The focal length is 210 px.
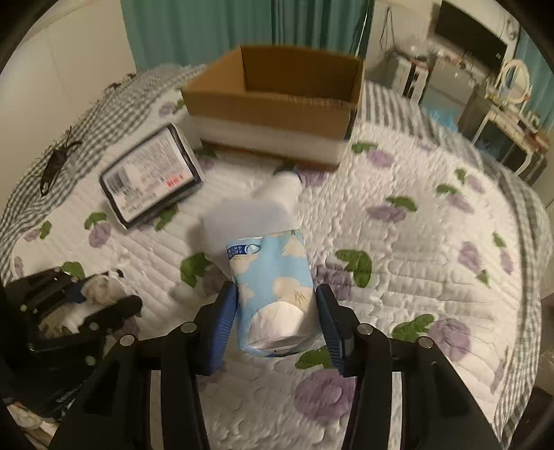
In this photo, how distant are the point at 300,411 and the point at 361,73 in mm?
371

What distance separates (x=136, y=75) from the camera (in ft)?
1.80

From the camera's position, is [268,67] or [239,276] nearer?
[239,276]

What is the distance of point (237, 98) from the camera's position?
0.650 ft

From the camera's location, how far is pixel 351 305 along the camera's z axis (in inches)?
6.84

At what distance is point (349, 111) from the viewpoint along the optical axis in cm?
18.2

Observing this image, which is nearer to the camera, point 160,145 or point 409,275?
point 409,275

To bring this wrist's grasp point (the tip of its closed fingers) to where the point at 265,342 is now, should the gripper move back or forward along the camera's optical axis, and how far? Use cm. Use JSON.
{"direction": "back", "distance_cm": 3.3}

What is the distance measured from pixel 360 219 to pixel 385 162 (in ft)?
0.41

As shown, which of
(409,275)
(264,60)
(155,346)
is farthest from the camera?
(264,60)

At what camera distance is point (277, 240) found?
0.440 feet

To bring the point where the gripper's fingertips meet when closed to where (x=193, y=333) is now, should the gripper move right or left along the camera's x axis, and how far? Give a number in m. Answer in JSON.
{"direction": "left", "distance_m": 0.034}

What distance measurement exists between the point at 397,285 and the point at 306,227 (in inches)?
4.72

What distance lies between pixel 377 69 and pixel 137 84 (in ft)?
6.60

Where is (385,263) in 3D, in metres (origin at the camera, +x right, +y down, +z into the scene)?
(0.103, 0.029, 0.181)

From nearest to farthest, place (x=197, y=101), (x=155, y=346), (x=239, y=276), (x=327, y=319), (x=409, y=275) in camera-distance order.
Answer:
(x=155, y=346) → (x=327, y=319) → (x=239, y=276) → (x=409, y=275) → (x=197, y=101)

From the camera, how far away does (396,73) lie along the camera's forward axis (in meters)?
1.08

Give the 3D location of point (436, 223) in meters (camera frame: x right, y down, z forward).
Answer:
(0.173, -0.010, 0.183)

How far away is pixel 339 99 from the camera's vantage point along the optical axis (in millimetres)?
327

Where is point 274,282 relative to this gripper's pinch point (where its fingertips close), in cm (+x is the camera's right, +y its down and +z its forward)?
(-0.2, -0.9, -1.7)

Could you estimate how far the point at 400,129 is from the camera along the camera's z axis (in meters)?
0.32

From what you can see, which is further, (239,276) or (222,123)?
(222,123)

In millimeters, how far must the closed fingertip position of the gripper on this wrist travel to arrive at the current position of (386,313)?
100

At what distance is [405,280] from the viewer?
162 millimetres

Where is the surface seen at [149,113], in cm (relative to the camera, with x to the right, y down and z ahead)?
(-28.3, -26.4, 35.9)

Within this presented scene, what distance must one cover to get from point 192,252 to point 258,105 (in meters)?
0.17

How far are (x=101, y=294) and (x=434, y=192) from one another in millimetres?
361
